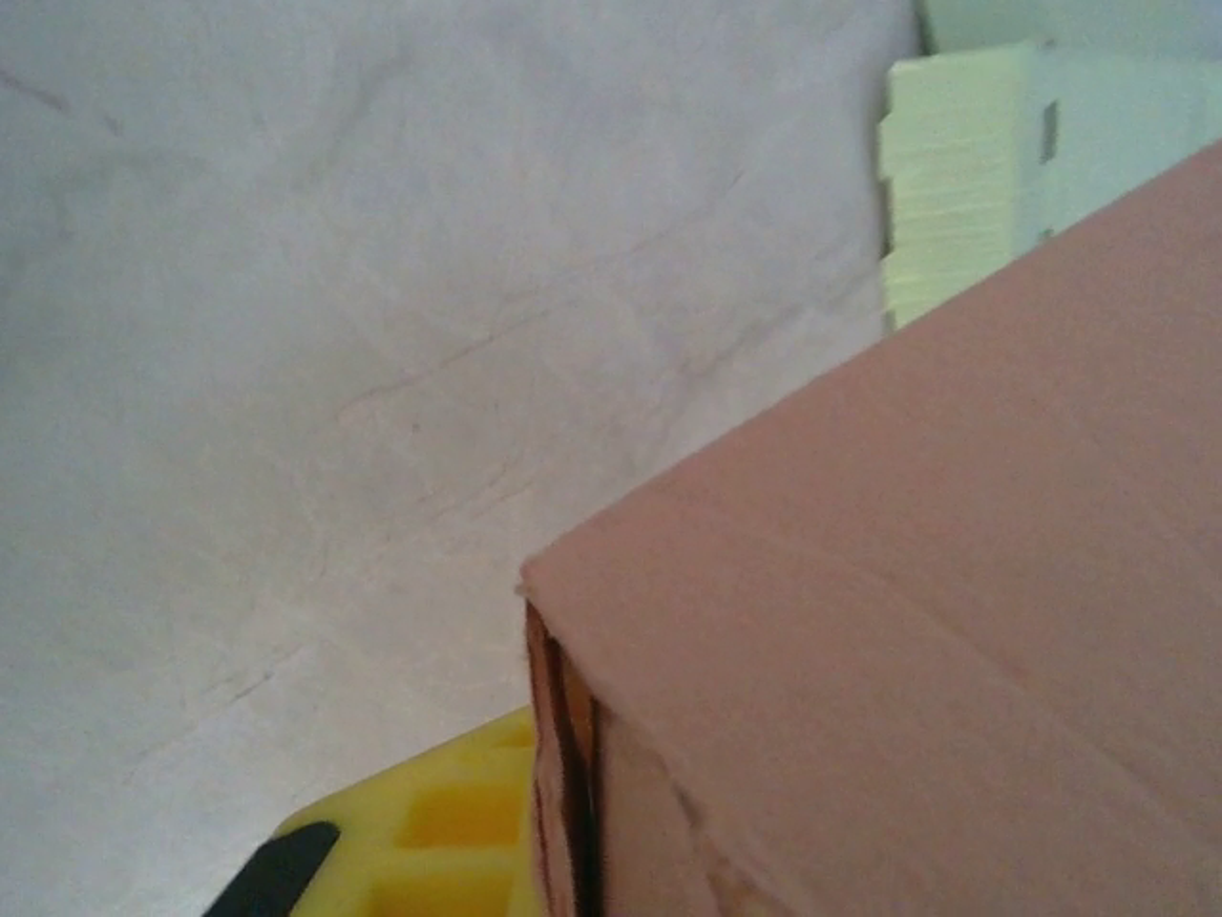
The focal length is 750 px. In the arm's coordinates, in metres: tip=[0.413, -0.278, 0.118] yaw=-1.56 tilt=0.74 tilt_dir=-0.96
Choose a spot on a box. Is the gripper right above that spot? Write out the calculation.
Box: pixel (999, 740)
Where the gripper would land: (354, 600)
Offset right in the picture ≈ -0.015 m, ignoring height (the point only appears right of the landing spot because of the viewpoint)
Offset up in the picture ≈ 0.024 m, ignoring height (the point only appears below the landing spot because of the viewpoint)
Picture right, in the arm's axes = (cos(yaw), sin(yaw)) = (cos(-1.56), sin(-1.56)) = (0.011, -1.000)
Picture up, in the arm's axes = (-sin(yaw), cos(yaw)) = (1.000, 0.011)
Move = offset right × picture right + offset up × picture up = -0.015 × (0.011, -1.000) + 0.024 × (1.000, 0.011) = (0.024, 0.015) m
Goal = tip + move = (0.413, -0.278) + (0.024, 0.015) = (0.437, -0.263) m
Distance to move = √(0.024² + 0.015²) = 0.028 m
Lined up (within 0.02 m)? 0.028 ≥ 0.02, so no
